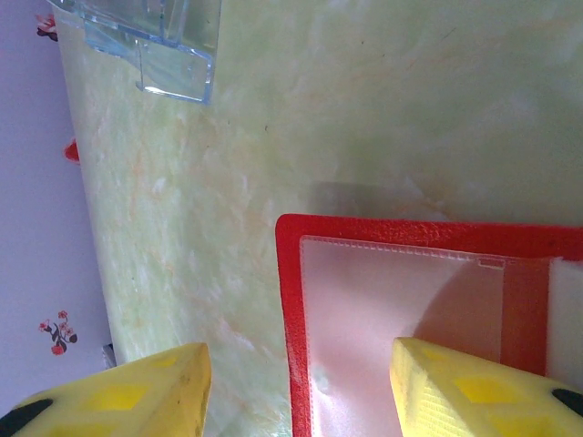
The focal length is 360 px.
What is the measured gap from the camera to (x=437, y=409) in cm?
6.5

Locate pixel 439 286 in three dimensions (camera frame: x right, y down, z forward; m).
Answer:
(0.034, 0.016, 0.084)

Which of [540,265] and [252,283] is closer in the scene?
[540,265]

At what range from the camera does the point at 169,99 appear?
0.203m

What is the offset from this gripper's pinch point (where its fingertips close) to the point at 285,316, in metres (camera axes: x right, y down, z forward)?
(-0.005, -0.004, 0.025)

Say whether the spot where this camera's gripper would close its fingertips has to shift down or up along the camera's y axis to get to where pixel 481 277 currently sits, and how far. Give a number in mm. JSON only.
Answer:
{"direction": "up", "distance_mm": 24}

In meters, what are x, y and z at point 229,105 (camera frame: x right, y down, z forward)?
(-0.028, -0.050, 0.154)

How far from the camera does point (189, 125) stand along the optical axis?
0.188m

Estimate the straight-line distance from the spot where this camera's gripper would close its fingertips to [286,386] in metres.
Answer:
0.075

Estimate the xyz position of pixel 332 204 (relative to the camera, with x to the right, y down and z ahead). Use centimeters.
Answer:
(1.3, -0.5, 11.5)

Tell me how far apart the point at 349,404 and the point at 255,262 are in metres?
0.071

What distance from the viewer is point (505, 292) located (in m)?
0.074

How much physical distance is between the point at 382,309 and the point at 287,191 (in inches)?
2.24

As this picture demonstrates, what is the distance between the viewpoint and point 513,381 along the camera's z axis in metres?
0.067

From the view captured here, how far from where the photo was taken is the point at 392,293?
0.305 feet

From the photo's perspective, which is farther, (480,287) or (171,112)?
(171,112)

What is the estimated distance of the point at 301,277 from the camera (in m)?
0.111

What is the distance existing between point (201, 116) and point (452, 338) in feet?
0.483

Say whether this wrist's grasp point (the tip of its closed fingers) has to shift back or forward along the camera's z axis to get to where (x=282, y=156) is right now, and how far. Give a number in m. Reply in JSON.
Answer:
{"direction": "forward", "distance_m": 0.038}

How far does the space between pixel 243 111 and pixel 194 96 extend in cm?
4.7

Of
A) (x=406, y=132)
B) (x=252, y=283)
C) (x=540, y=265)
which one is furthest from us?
(x=252, y=283)

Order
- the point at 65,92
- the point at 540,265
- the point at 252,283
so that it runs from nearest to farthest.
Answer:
the point at 540,265 < the point at 252,283 < the point at 65,92

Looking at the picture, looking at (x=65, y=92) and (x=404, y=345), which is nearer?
(x=404, y=345)

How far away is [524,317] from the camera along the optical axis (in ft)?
0.239

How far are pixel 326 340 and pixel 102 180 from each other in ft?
1.142

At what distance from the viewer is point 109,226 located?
1.262 ft

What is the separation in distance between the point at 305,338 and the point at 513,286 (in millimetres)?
65
